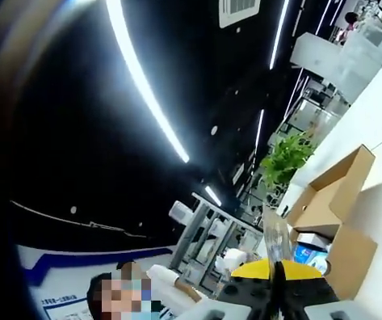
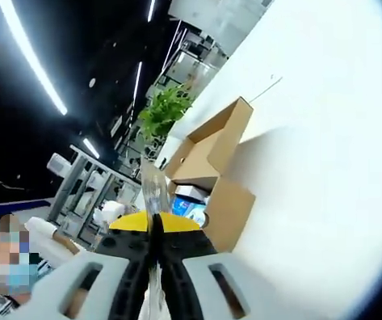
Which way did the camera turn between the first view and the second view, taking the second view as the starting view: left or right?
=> Left.
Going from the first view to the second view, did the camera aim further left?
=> No.
